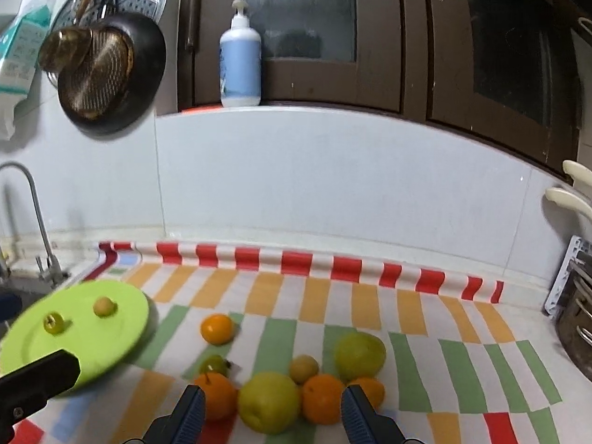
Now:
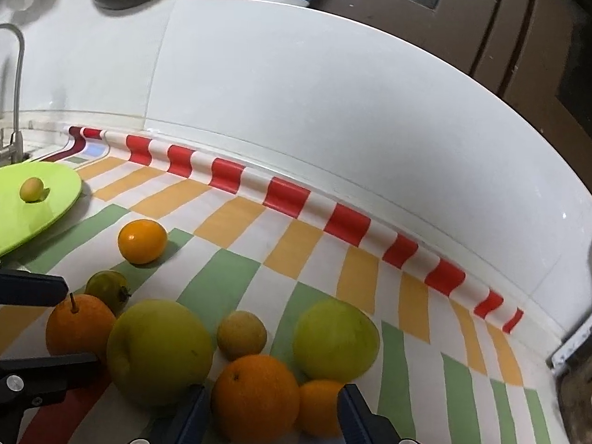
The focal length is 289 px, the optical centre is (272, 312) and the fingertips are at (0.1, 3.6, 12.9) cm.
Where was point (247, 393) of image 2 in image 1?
[319, 396]
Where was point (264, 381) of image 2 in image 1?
[325, 387]
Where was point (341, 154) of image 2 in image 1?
[326, 218]
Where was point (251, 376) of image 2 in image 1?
[318, 387]
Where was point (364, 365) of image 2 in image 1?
[379, 364]
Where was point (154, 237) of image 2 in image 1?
[226, 324]
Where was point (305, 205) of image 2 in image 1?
[312, 265]
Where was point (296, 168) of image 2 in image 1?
[297, 239]
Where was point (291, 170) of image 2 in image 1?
[294, 241]
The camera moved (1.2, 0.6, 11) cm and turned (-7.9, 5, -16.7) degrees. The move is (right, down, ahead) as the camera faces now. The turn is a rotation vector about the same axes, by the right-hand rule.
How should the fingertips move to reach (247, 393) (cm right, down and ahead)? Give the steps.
Match in image 1: (319, 396)
Lens distortion: too large to triangulate
Depth ~ 11.8 cm
Right of the camera = (x - centre x) * depth / focal length = (247 - 272) * 11.8 / 289 = -1.0 cm
Down from the camera = (y - centre y) * depth / focal length = (393 - 312) * 11.8 / 289 = 3.3 cm
Offset = (right, down, depth) - fingertips = (-1.0, 3.3, 11.8) - (0.1, 3.6, 12.9) = (-1.1, -0.3, -1.1) cm
Would the fingertips close on that exact spot? yes
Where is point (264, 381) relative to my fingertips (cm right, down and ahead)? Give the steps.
Match in image 1: (325, 387)
Lens distortion: too large to triangulate
Depth ~ 12.1 cm
Right of the camera = (x - centre x) * depth / focal length = (264 - 272) * 12.1 / 289 = -0.3 cm
Down from the camera = (y - centre y) * depth / focal length = (381 - 312) * 12.1 / 289 = 2.9 cm
Offset = (right, down, depth) - fingertips = (-0.3, 2.9, 12.1) - (0.1, 3.6, 12.9) = (-0.4, -0.7, -0.8) cm
Would the fingertips close on that exact spot? yes
